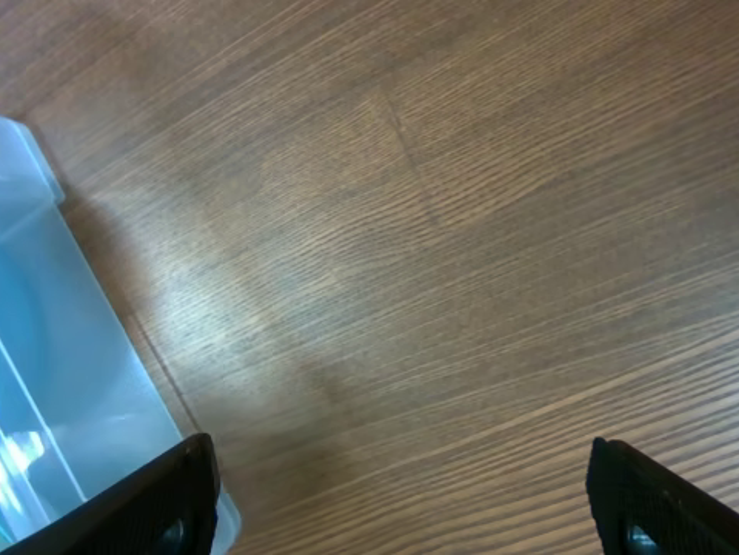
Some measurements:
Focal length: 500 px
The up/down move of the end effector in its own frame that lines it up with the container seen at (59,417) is 11 centimetres down.
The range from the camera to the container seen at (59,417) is 27 centimetres.
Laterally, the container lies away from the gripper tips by 19 centimetres to the left.
